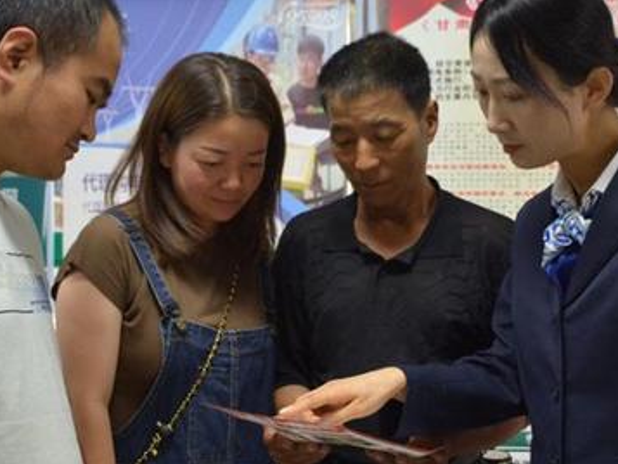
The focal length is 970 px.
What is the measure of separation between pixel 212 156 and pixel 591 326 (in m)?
0.68

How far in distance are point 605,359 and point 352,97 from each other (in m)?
0.66

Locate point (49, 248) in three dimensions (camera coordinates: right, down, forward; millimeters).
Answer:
(-913, 58, 3397)

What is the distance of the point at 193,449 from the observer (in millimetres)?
1582

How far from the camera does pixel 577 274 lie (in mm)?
1368

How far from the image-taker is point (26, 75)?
1.14 metres

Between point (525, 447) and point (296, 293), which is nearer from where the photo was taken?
point (296, 293)

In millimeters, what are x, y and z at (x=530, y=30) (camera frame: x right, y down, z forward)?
(309, -281, 1360)

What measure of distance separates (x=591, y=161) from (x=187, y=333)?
0.69 meters

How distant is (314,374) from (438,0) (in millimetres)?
1646

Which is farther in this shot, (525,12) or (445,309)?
(445,309)

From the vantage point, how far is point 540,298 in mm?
1419

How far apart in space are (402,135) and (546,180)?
1309 millimetres

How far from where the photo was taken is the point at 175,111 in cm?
167

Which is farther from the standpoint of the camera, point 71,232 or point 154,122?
point 71,232

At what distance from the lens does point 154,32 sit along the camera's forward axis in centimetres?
330

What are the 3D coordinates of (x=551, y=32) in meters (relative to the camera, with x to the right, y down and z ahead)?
(0.34, -0.28, 1.35)

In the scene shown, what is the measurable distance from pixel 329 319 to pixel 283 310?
10 cm

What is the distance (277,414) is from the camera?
1.64 metres

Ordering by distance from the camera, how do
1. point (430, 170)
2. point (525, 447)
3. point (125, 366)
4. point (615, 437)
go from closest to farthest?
point (615, 437) → point (125, 366) → point (525, 447) → point (430, 170)

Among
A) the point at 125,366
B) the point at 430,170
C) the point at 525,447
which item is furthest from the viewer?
the point at 430,170

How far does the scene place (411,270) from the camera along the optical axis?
1689 mm

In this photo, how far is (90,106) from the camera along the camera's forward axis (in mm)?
1201
